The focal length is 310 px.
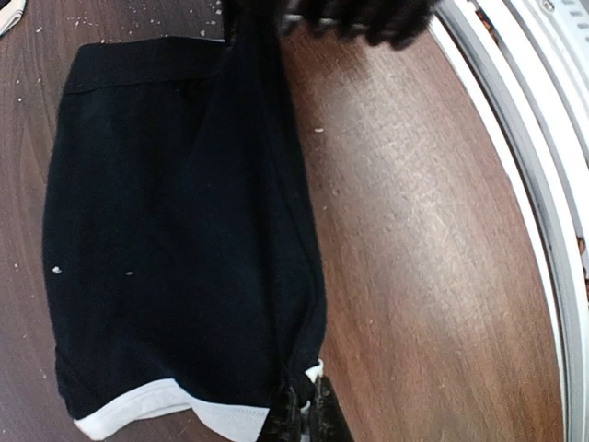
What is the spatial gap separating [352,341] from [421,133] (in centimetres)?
10.9

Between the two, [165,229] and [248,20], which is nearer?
[248,20]

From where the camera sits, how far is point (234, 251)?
14.5 centimetres

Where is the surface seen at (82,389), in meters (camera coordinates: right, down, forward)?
(-0.141, 0.102, 0.146)

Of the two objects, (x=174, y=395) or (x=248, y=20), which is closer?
(x=248, y=20)

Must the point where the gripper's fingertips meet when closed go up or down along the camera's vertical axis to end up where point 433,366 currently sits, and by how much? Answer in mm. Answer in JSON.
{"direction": "down", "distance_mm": 19}

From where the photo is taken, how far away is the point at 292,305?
145 millimetres

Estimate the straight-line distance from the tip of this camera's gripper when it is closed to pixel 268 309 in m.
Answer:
0.057

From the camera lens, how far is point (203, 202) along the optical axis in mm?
146

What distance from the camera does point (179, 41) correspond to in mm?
147

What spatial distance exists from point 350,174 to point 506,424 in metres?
0.183

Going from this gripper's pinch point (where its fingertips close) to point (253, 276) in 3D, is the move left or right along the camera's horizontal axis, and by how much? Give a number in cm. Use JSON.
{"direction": "left", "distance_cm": 2.5}

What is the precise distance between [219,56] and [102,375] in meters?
0.197

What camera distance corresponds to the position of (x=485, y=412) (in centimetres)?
14.1

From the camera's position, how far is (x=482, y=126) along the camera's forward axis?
0.458 feet

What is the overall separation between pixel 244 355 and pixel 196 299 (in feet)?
0.121

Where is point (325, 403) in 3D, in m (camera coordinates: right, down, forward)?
(0.006, 0.046, 0.074)

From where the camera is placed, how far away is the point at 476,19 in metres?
0.138

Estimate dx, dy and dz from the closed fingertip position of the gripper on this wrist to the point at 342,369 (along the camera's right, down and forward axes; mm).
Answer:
(19, 18, 53)

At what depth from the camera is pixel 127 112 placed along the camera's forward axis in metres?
0.150

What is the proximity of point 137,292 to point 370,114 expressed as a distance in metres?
0.152

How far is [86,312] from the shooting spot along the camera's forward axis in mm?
149

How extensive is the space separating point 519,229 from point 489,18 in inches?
5.15

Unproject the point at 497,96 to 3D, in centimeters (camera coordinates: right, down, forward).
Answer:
(10.9, -7.5, 13.8)
